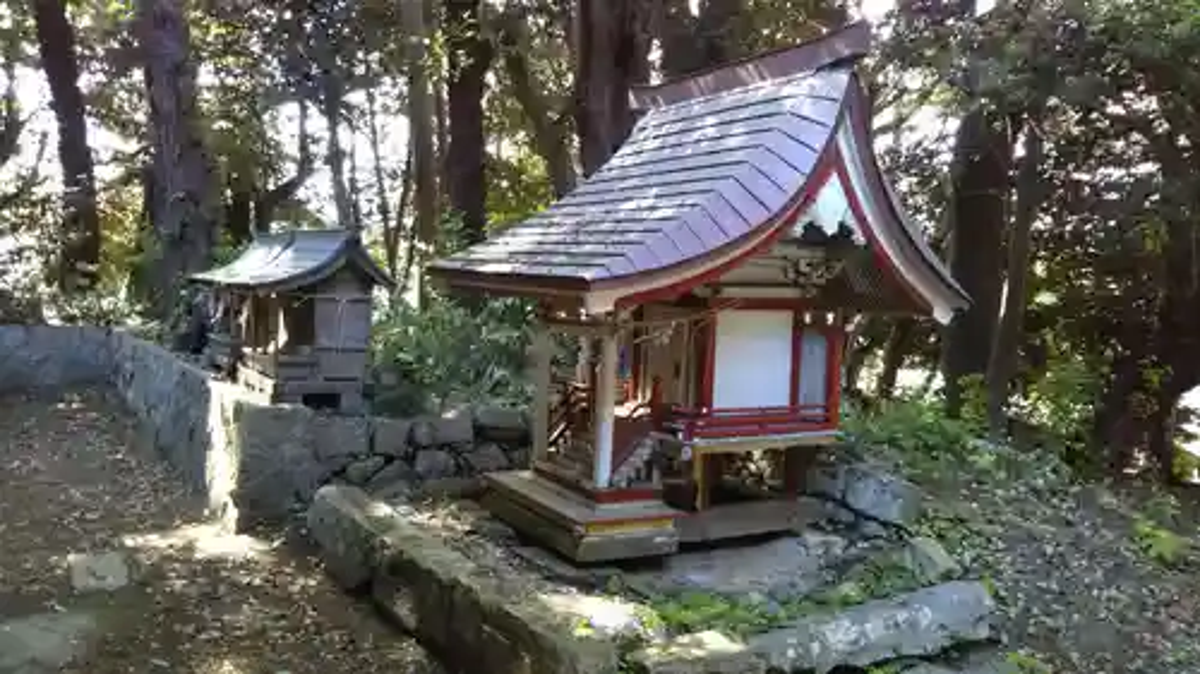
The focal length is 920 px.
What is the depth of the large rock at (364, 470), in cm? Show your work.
Edges: (342, 477), (386, 462)
True size ≈ 43.2 cm
Size in pixels = √((386 - 342)² + (477 - 462)²) = 46 px
Distance = focal length · true size / size in pixels = 920 · 43.2 / 46 = 864.0 cm
